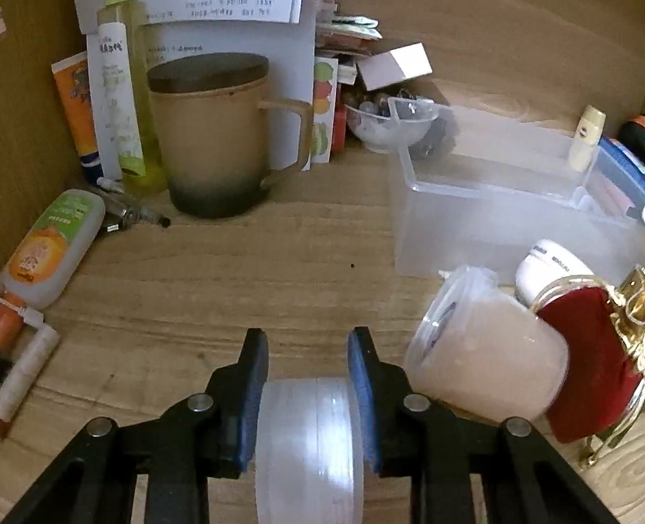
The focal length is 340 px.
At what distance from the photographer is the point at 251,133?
220 millimetres

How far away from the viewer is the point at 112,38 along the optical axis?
17.8 centimetres

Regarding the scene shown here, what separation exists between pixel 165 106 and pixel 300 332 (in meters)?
0.168

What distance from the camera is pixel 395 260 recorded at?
0.224m

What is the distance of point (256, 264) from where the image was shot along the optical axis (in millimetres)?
226

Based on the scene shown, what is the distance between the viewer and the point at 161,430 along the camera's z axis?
0.210 ft

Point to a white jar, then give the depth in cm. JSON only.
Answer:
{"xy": [552, 265], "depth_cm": 15.2}

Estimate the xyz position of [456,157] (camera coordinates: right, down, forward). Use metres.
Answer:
(0.140, -0.107, 0.324)

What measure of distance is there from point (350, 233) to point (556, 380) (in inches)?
6.96

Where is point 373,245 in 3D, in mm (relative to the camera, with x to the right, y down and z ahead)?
(37, -12, 247)

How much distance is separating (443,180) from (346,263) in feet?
0.527

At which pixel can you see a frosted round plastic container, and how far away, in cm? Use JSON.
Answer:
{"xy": [309, 460], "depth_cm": 7.3}

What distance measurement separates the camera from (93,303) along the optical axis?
0.189m

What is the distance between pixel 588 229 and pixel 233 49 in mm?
299

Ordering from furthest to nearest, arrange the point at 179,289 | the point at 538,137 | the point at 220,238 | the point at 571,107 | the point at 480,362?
the point at 571,107 → the point at 538,137 → the point at 220,238 → the point at 179,289 → the point at 480,362

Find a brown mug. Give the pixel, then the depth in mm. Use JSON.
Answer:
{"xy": [216, 137], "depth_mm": 208}

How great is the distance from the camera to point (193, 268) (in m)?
0.219

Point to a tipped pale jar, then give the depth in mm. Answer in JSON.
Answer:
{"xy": [488, 360], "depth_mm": 125}

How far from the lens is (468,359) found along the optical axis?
0.413ft

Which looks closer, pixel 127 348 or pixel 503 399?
pixel 503 399

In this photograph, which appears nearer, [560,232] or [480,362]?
[480,362]
